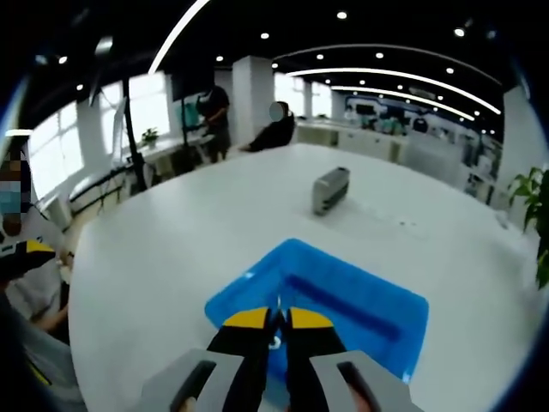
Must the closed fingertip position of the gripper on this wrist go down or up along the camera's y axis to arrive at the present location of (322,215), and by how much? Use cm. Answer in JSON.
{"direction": "up", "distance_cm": 6.7}

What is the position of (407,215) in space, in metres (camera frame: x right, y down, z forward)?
(0.297, -0.005, 0.332)

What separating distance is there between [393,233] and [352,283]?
0.604ft

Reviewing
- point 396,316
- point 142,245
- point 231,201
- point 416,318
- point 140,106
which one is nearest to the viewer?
point 416,318

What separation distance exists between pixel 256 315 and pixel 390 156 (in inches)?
101.52

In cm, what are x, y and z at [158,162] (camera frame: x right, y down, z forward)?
(-163.8, -76.5, 202.6)

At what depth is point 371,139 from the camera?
76.62 inches

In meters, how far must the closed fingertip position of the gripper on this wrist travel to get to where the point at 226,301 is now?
0.056

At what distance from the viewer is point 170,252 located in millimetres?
259

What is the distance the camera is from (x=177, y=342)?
13.8 centimetres

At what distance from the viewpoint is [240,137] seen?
10.786 feet

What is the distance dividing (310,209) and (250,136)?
125.93 inches

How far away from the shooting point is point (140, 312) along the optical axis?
159 millimetres

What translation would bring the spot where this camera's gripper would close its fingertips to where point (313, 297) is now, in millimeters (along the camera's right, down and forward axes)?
(38, 30, 65)

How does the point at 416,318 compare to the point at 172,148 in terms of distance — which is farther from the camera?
the point at 172,148

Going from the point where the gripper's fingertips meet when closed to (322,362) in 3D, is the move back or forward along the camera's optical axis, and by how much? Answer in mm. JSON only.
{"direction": "back", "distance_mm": 78}

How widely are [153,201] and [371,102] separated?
18.106 ft

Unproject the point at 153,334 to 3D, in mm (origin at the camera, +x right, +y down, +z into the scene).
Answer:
(-143, 134, 139)

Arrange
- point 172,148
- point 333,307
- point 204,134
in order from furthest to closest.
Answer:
point 204,134 → point 172,148 → point 333,307

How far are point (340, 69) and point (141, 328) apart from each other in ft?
16.144

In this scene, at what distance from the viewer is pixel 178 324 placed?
0.157 meters

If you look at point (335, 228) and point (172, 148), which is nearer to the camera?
point (335, 228)

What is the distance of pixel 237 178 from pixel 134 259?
370 millimetres

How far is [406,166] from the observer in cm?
105.4

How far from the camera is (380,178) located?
20.88 inches

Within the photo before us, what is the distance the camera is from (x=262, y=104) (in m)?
2.953

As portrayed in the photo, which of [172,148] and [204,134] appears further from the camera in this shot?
[204,134]
